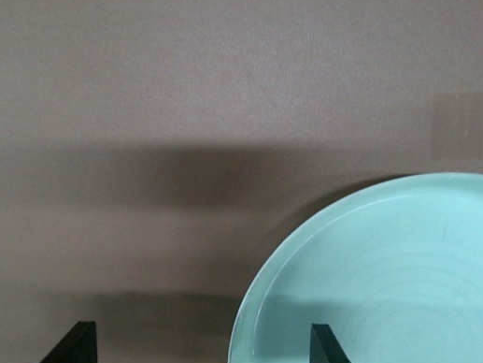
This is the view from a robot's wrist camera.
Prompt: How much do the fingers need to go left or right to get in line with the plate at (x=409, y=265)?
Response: 0.10m to the right, approximately.

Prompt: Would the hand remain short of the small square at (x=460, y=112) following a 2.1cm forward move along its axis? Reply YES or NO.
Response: NO.

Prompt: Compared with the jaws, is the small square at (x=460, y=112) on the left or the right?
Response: Right, no doubt.

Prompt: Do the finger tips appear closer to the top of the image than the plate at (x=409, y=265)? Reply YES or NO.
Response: NO.

